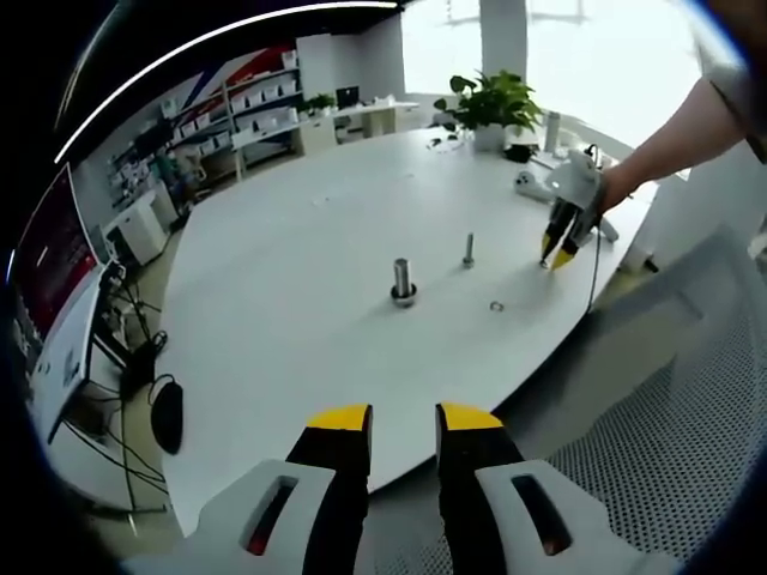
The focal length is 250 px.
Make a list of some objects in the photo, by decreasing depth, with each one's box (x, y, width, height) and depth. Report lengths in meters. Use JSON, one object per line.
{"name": "white cabinet", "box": [395, 105, 32, 27], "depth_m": 2.934}
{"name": "black computer monitor", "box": [337, 86, 23, 23], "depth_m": 2.812}
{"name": "green potted plant", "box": [297, 93, 39, 23], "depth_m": 2.447}
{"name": "white cabinet", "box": [294, 117, 43, 39], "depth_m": 2.392}
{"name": "white bottle", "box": [544, 111, 17, 44], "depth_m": 0.804}
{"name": "green potted plant", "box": [434, 71, 109, 81], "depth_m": 0.718}
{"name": "large metal bolt", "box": [391, 258, 26, 50], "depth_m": 0.338}

